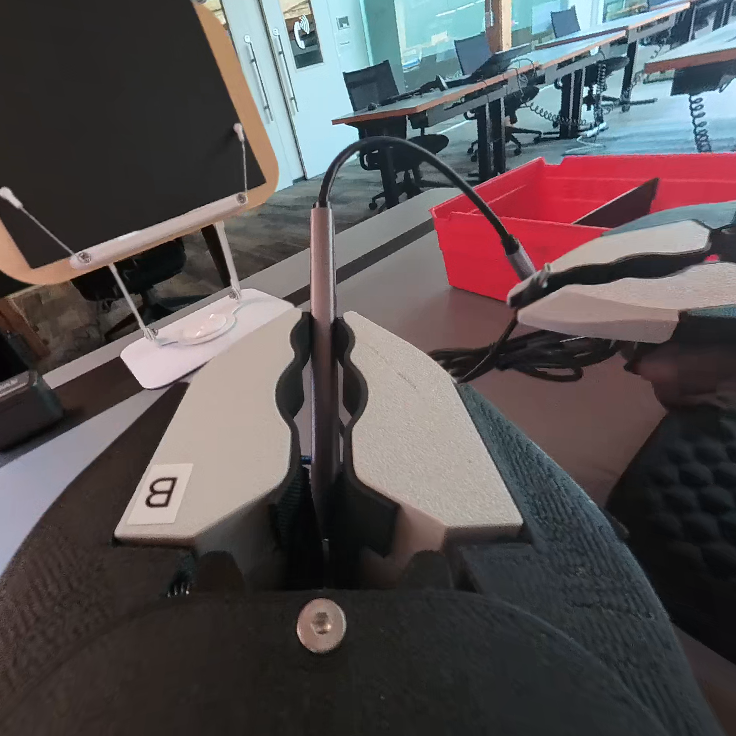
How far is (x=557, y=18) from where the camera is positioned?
3.916 meters

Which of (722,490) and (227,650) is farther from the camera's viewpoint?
(722,490)

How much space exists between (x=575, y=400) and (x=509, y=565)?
31.1 centimetres

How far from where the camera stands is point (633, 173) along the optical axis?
49.1 cm

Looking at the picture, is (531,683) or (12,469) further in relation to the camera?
(12,469)

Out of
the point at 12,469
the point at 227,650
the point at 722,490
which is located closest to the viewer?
the point at 227,650

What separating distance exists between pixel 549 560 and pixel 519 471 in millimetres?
16

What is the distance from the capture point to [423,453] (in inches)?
3.14

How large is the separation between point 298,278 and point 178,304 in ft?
6.013

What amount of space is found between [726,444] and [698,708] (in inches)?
10.91

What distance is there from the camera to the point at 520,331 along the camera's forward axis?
0.441m

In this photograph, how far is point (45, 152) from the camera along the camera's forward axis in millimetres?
367

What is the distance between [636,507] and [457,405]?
0.210 metres

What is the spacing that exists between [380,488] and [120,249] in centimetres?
46.2

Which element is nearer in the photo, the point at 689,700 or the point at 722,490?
the point at 689,700

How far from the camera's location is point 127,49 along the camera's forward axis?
1.297ft

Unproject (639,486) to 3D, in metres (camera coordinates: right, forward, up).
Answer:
(0.152, 0.255, -0.066)

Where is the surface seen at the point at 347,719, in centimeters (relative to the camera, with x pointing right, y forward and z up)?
(-0.3, 4.4, -3.6)

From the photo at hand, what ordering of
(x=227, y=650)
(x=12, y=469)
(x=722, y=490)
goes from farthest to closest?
(x=12, y=469), (x=722, y=490), (x=227, y=650)

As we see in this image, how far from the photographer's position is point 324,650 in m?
0.051

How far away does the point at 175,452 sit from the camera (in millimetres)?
75

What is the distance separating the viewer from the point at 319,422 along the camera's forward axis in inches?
5.05

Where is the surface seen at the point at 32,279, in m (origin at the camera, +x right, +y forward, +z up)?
(-0.352, 0.383, 0.093)
